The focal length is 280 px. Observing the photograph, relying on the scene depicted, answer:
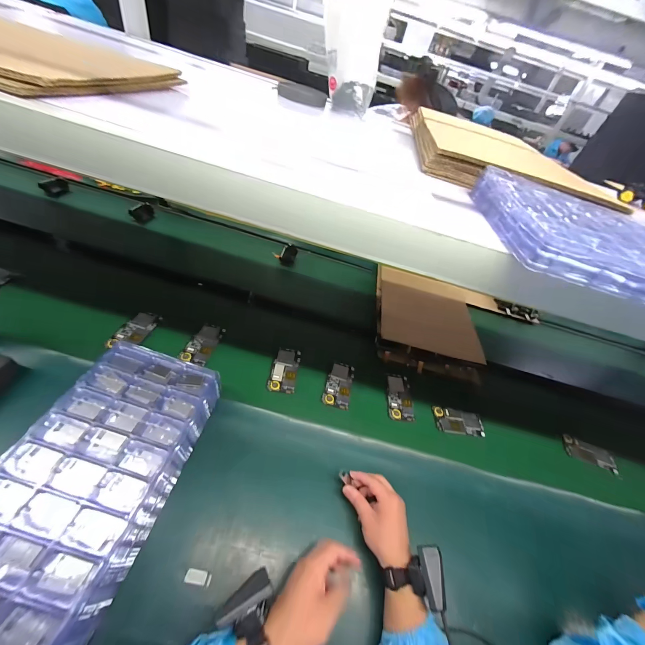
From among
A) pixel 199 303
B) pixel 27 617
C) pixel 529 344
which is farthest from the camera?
pixel 199 303

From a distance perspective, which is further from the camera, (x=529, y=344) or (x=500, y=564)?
(x=529, y=344)

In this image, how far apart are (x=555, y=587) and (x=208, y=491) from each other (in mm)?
646

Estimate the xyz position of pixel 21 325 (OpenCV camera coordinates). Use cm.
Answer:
(-75.0, 0.7, 68.9)

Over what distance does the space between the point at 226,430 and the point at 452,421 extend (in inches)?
20.48

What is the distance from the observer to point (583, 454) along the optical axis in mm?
697

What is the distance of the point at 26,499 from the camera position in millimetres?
370

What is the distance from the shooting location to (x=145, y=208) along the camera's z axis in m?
0.963

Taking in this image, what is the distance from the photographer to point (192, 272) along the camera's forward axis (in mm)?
1189

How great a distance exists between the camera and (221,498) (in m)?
0.473

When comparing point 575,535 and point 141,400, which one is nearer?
point 141,400

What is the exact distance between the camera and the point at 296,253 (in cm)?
98.5

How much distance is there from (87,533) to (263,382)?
1.153 feet

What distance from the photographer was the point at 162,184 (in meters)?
0.421

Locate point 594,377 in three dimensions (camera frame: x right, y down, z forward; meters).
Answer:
(1.005, 0.204, 1.022)

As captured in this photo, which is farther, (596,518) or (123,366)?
(596,518)

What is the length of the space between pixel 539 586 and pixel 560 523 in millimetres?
126

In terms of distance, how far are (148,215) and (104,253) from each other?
211 millimetres

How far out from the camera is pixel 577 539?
0.544 metres

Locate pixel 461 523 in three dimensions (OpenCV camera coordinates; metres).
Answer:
(0.262, 0.380, 0.523)

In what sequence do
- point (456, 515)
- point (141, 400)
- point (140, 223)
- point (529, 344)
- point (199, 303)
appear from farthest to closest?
point (199, 303)
point (529, 344)
point (140, 223)
point (456, 515)
point (141, 400)

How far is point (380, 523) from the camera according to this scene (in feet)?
1.478

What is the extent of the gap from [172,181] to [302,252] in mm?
581
